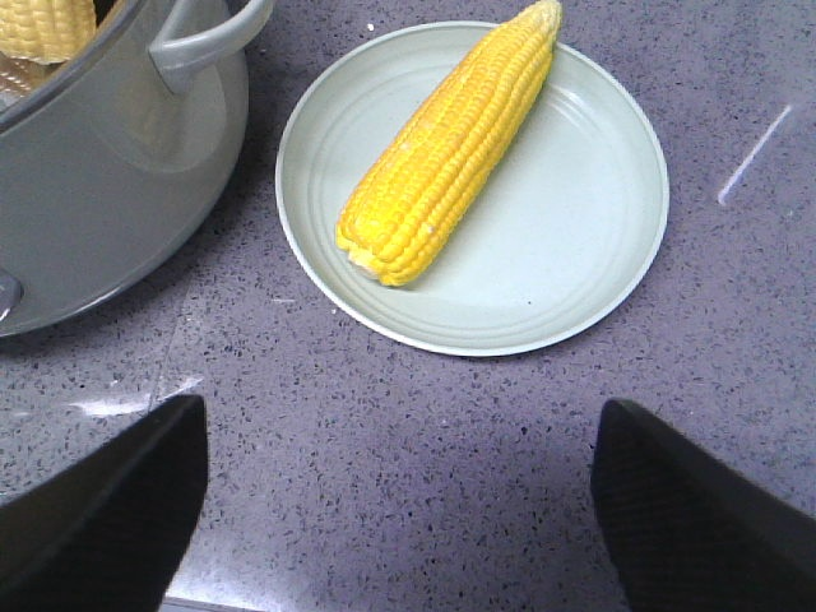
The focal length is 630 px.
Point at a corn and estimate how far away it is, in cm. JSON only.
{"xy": [400, 216], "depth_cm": 28.6}
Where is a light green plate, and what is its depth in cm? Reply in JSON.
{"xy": [559, 236], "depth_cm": 32.7}
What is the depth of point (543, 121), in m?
0.352
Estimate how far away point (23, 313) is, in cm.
26.0
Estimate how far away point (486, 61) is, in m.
0.316
